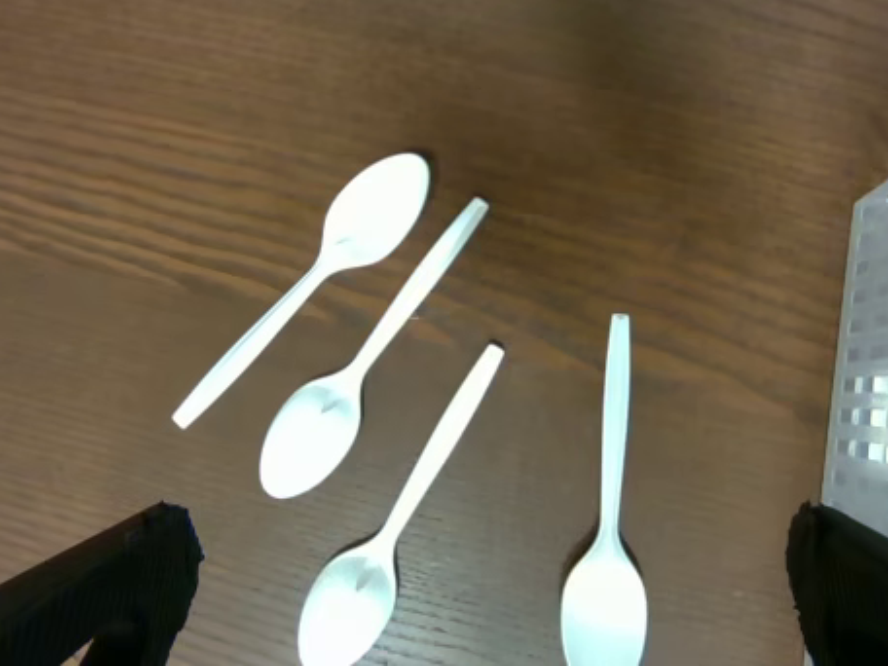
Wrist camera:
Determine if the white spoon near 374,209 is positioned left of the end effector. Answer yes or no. yes
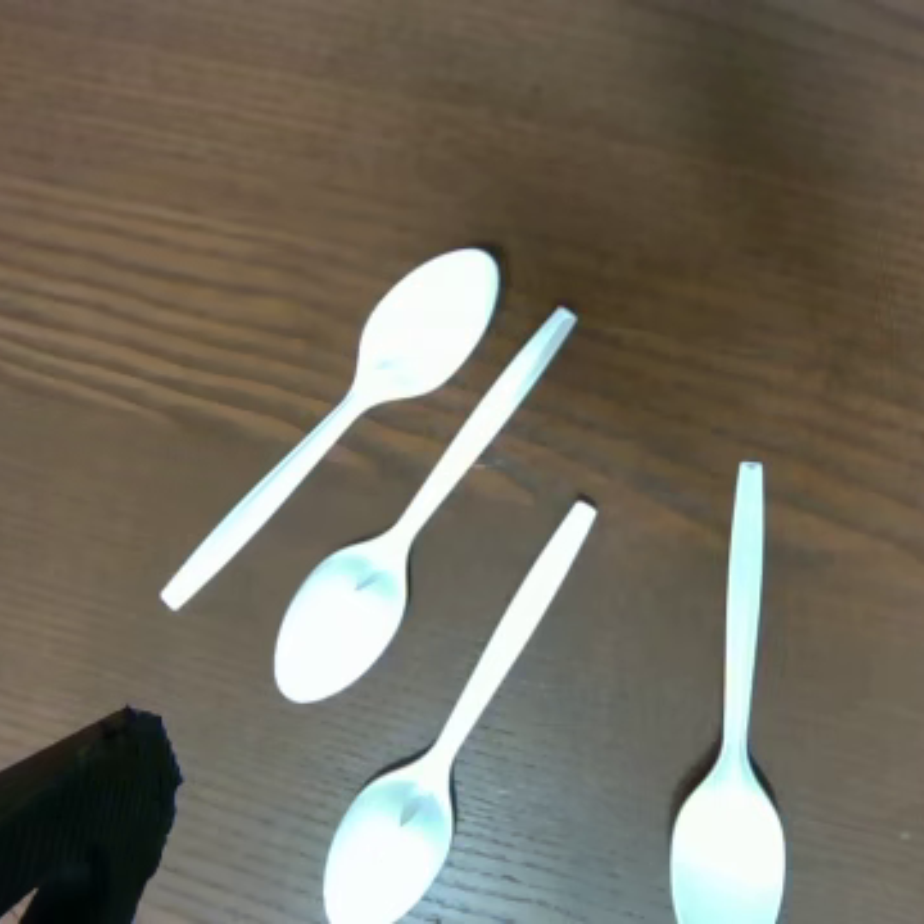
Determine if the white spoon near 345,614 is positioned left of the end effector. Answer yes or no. yes
